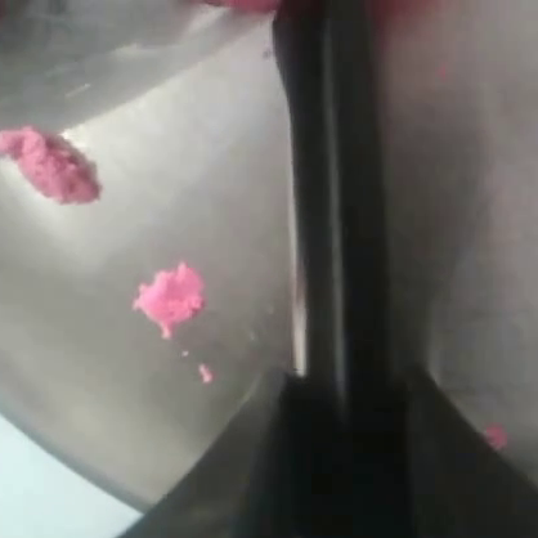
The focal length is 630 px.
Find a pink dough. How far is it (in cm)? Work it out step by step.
Pixel: (46, 160)
Endpoints: (8, 130), (94, 199)
Span in the image = √((94 − 8)² + (199 − 130)²) = 110 px
Actual span ≈ 2.2 cm
Depth = focal length × actual span ÷ span in the image = 630 × 2.2 ÷ 110 = 12.6 cm
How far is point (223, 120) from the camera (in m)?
0.123
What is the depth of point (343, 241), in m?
0.118
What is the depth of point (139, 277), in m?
0.130
